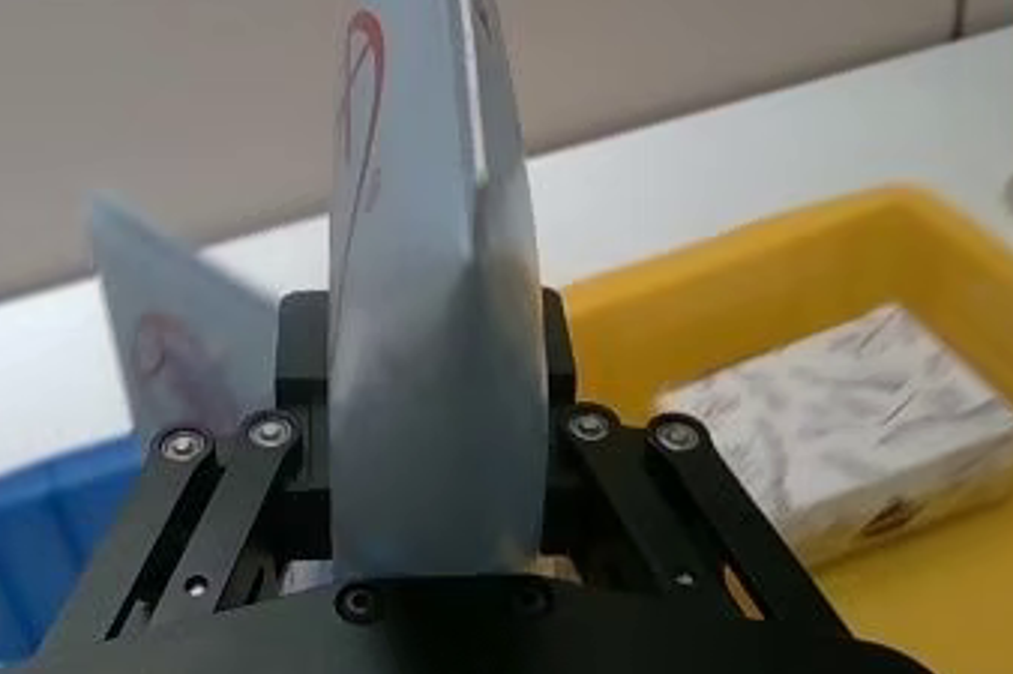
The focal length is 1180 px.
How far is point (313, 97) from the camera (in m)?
0.522
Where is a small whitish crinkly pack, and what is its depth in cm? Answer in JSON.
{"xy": [855, 429], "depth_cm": 34.9}
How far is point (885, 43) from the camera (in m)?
0.634
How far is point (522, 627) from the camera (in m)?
0.117
